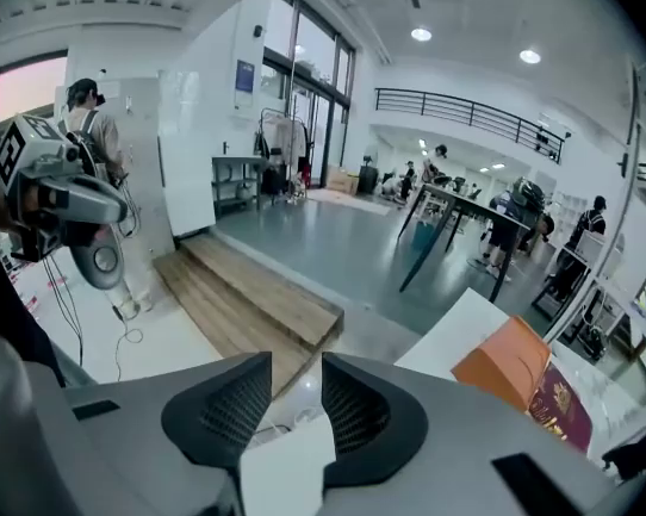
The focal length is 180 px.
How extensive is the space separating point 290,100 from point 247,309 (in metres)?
3.707

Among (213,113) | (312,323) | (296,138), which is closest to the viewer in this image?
(312,323)

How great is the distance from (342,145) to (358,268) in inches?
193.79

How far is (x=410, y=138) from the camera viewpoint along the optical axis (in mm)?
5028

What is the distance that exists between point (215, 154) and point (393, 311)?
256.9 cm

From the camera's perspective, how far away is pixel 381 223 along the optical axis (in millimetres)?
2710

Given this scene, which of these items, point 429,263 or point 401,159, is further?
point 401,159

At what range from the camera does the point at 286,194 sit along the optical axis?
3060mm

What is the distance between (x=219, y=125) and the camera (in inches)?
69.19

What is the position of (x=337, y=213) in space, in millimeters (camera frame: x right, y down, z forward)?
(238, -691, 2796)

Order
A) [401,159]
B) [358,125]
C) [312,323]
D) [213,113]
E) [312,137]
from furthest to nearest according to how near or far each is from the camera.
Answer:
[401,159] → [358,125] → [312,137] → [213,113] → [312,323]

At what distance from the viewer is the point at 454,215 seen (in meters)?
4.054

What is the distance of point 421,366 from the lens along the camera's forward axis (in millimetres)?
288

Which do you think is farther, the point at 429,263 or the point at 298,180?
the point at 298,180

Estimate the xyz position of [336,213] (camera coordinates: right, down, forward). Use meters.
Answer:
(0.219, -0.688, 2.787)

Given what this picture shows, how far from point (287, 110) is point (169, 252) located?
10.406ft

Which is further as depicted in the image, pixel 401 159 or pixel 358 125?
pixel 401 159

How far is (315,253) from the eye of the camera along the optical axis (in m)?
1.604

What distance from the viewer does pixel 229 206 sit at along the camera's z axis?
234.2 cm

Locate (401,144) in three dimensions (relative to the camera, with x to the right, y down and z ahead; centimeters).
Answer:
(265.0, -373.3, 529.7)

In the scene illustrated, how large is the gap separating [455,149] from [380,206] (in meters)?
3.662

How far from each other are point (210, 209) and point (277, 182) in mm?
1290

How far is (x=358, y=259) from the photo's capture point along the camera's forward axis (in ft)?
5.307
